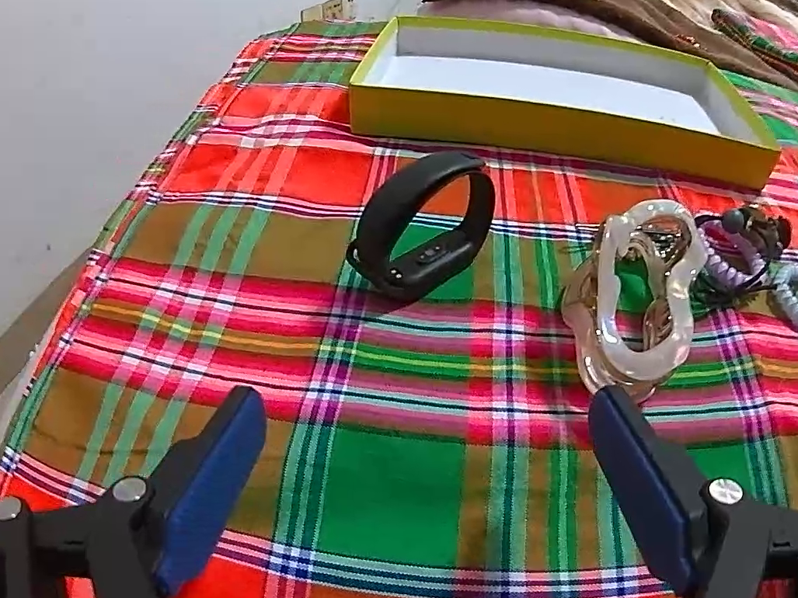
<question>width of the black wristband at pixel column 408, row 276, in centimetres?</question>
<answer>It's about 6.2 cm across.</answer>
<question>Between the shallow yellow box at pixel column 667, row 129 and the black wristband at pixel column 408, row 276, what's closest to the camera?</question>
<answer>The black wristband is in front.</answer>
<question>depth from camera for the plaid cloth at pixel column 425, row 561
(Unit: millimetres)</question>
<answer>122 mm, roughly.</answer>
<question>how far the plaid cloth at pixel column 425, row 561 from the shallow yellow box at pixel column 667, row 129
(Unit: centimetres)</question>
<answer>The distance is about 24.8 cm.</answer>
